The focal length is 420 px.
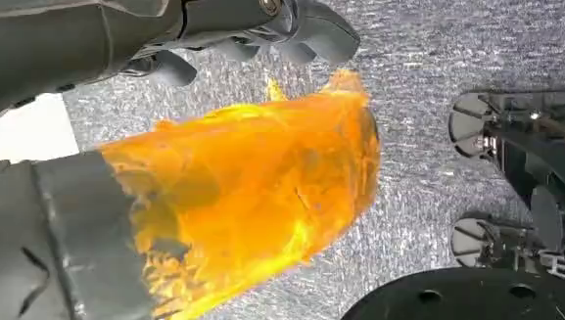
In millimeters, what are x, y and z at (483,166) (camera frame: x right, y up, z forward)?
(257, -9, 559)

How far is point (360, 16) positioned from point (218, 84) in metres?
0.29

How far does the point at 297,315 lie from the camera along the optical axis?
0.86 m

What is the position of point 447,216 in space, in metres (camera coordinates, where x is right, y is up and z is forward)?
(0.231, -0.081, 0.612)

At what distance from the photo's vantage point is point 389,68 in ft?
1.87

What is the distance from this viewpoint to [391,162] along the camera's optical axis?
62.3 centimetres

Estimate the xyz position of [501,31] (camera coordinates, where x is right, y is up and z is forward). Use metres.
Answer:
(0.246, 0.145, 0.493)

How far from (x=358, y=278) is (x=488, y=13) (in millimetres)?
458

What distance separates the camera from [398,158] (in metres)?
0.61

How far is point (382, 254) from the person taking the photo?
693 mm

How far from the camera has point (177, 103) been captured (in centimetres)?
82.2

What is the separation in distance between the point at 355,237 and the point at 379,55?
0.30 metres

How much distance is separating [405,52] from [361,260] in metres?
0.35

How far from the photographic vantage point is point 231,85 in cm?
73.2

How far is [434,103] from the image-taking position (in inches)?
22.05

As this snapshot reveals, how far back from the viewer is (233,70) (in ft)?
2.35

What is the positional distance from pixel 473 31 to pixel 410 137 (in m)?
0.15

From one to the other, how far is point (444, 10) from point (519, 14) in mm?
78
